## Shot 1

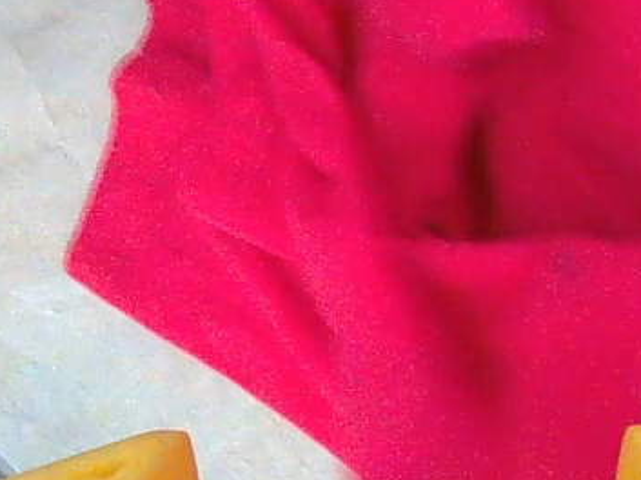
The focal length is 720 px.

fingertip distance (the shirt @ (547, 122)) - 111 mm
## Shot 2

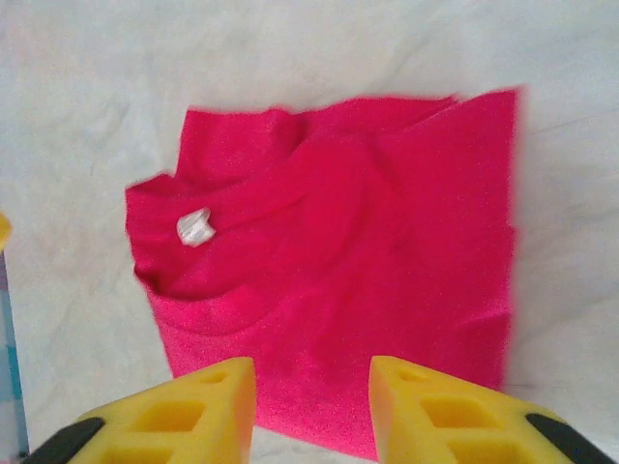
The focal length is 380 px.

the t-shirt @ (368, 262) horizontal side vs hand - right
